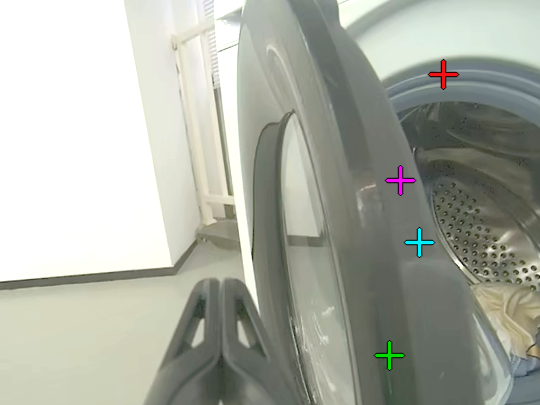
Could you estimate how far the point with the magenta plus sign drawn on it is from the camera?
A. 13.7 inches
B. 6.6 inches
B
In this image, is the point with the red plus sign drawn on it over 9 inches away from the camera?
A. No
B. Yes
B
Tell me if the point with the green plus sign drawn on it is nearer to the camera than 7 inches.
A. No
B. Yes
B
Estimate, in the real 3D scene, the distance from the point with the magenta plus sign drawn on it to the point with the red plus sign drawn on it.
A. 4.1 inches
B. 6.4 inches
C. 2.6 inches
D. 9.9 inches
D
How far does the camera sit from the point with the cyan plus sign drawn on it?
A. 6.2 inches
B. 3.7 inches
A
